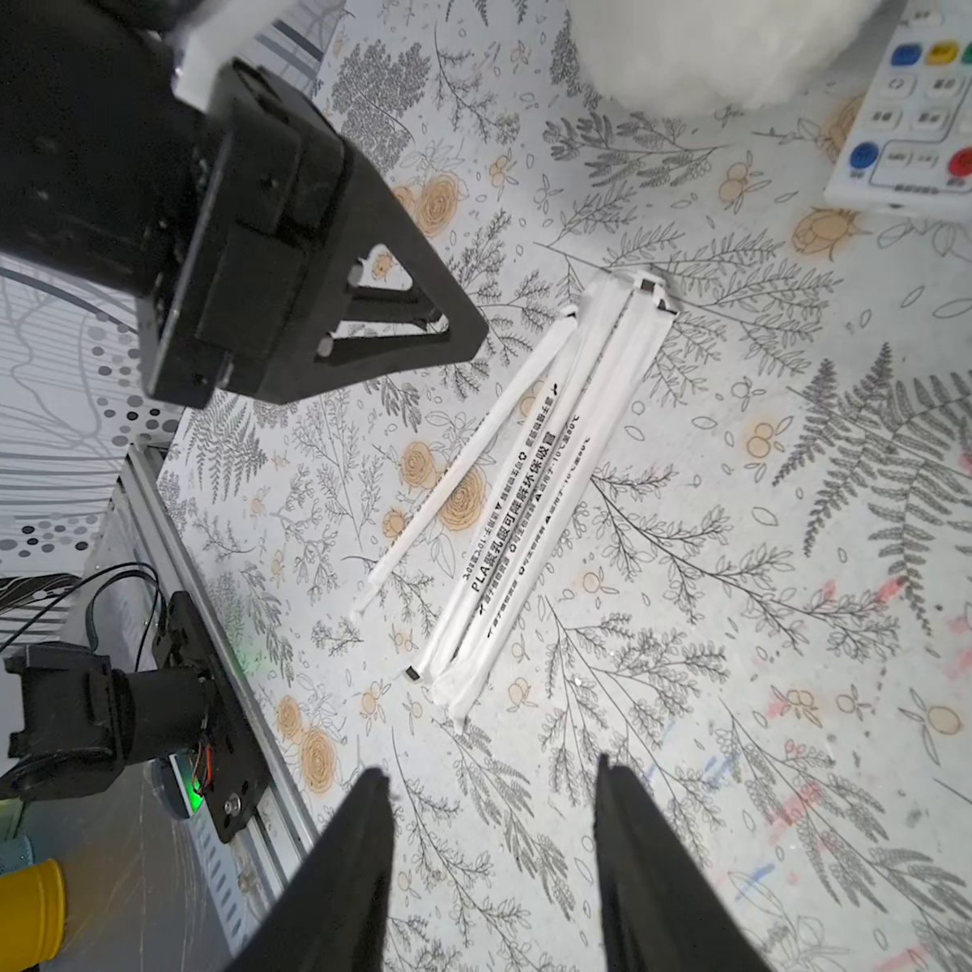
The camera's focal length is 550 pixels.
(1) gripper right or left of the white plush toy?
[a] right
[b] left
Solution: b
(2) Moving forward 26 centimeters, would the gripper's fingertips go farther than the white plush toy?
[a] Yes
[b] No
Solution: a
